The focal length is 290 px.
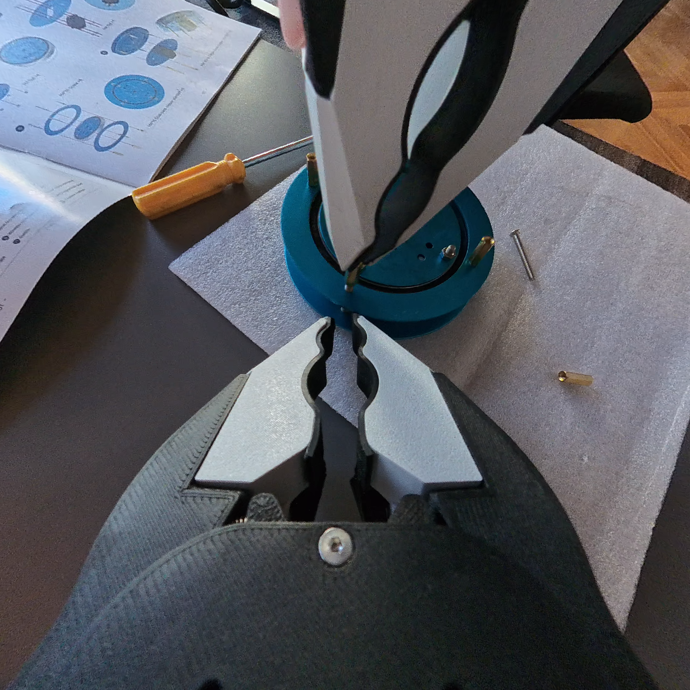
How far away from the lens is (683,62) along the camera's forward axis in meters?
1.854

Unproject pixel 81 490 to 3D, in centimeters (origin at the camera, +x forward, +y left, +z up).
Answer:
(12.7, 11.6, -6.4)

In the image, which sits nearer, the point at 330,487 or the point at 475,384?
the point at 330,487

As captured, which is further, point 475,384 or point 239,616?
point 475,384

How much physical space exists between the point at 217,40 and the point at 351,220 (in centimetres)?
29.4

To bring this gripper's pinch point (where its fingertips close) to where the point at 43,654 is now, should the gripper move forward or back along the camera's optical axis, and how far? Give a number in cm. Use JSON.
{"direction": "back", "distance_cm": 11.1}

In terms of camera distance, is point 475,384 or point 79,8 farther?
point 79,8

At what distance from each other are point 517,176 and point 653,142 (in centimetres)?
215.2

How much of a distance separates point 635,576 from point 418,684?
16.6 cm

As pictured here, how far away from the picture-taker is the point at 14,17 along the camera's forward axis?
0.222m

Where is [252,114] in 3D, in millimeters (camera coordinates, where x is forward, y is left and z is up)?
(224, 72, 178)

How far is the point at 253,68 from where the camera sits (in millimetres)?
244

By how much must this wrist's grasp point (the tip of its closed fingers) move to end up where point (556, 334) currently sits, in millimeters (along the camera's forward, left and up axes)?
(21, -128, -8)

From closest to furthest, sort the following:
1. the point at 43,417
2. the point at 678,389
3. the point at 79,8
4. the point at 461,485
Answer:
the point at 461,485
the point at 43,417
the point at 678,389
the point at 79,8

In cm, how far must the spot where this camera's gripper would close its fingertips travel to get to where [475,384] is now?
8.1

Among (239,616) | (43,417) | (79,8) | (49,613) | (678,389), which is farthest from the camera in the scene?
(79,8)

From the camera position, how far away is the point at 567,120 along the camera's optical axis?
1.474m

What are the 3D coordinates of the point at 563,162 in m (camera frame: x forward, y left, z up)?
(0.234, -0.176, 0.148)

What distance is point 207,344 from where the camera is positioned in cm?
15.6

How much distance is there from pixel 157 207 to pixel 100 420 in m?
0.124

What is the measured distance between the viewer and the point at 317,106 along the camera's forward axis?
6.5 centimetres

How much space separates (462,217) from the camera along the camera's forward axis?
6.72 inches

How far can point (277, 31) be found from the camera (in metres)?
1.461

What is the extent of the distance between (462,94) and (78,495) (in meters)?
0.205

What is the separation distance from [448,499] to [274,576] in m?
0.036

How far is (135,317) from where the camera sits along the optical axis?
157mm

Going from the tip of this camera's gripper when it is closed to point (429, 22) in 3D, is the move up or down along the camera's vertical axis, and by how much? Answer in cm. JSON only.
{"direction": "up", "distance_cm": 4.8}
